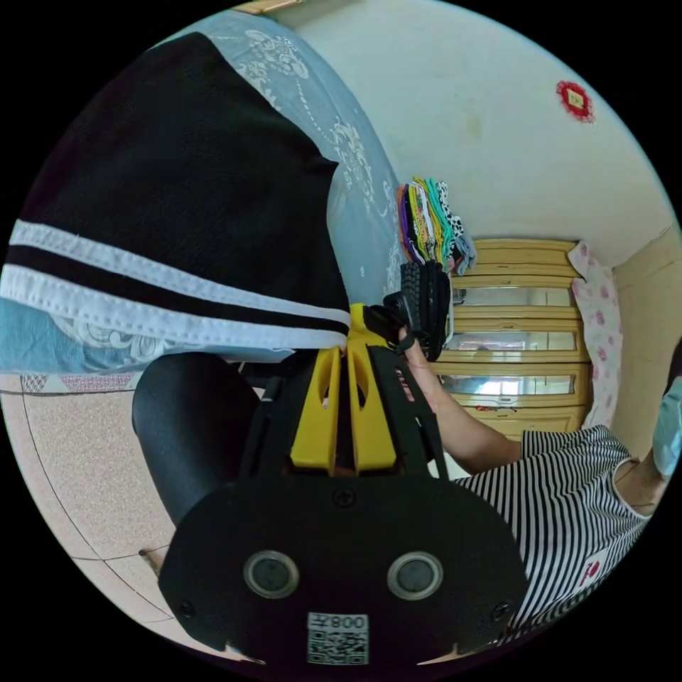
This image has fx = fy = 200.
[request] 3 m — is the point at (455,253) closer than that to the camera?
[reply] yes
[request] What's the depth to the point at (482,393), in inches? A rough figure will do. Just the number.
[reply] 58
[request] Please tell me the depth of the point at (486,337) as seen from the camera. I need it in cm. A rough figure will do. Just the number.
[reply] 145
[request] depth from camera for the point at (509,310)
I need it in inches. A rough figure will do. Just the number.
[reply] 53
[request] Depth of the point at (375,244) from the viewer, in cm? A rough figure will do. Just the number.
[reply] 53
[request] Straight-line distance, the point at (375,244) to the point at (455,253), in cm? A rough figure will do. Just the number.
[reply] 102
